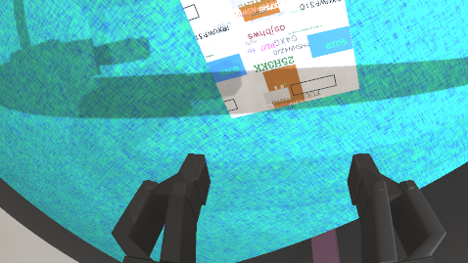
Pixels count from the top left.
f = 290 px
**Question:** I need the approach-axis distance from the fingertips to the sheet of paper at pixel (x=265, y=2).
Options: 592 millimeters | 272 millimeters | 125 millimeters | 1286 millimeters
**Answer:** 272 millimeters

**Question:** Horizontal alignment with the sheet of paper at pixel (x=265, y=2) requires moving which way, left or right?
Options: right | left
**Answer:** left

**Question:** So how far away from us is the surface at (x=128, y=21) in this picture?
Options: 366 millimeters | 574 millimeters
**Answer:** 366 millimeters

**Question:** lateral delta fingertips to the surface at (x=128, y=21)
Options: 217 millimeters to the left | 217 millimeters to the right
**Answer:** 217 millimeters to the left

